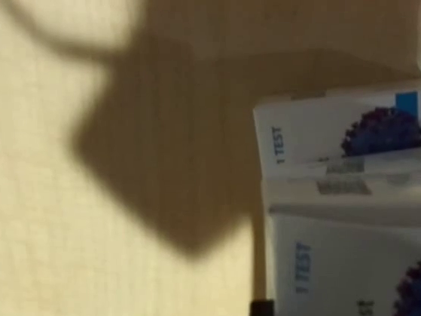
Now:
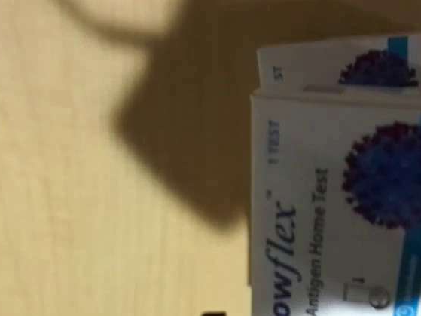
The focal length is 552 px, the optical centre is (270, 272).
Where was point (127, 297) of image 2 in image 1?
out of view
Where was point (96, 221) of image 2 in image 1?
[84, 284]
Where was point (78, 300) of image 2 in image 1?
out of view
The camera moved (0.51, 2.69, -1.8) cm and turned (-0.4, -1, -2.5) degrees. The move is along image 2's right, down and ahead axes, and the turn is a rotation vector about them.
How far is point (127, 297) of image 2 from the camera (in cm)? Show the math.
In image 1: out of view, so can't triangulate
Depth ≈ 30.8 cm
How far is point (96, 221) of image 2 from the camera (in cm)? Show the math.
In image 1: (84, 284)
Lens distortion: small
With the camera's turn undone = (84, 284) rotated by (0.4, 1, 2.5) degrees = (94, 272)
Disparity in y = 272 - 221 = 51 px
Pixels from centre = 272 - 272 = 0 px
Depth = (focal length · move down - pixels from centre · move ahead) / disparity = (552 · 2.69 - 0 · (-1.8)) / 51 = (1484.88 - 0) / 51 = 1484.88 / 51 = 29.1 cm
